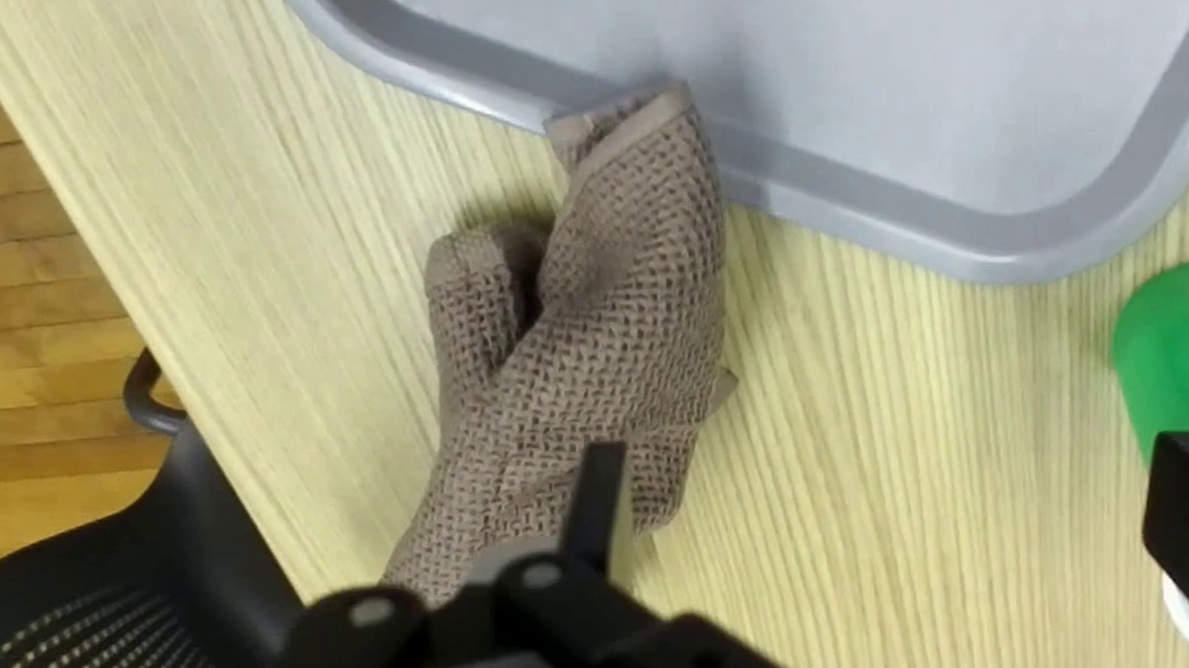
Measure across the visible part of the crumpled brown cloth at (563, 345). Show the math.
Actual span ~ 10.3 cm
Opposite edges: (431, 328), (726, 368)
Span in the image = sqrt((726 - 431)**2 + (368 - 328)**2) = 298 px
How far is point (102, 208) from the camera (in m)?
0.357
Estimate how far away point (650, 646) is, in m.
0.094
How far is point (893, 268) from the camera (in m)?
0.346
